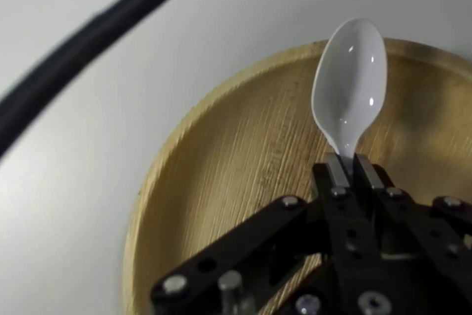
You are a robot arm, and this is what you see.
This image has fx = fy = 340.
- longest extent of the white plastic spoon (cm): 6.2
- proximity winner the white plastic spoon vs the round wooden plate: white plastic spoon
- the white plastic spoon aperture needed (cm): 3.6
